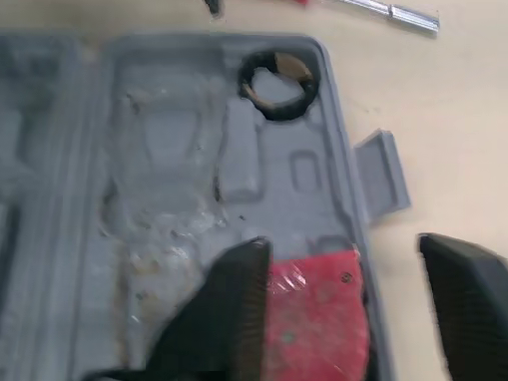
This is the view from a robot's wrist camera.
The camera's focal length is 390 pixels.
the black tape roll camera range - 22.5 cm
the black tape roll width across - 4.5 cm
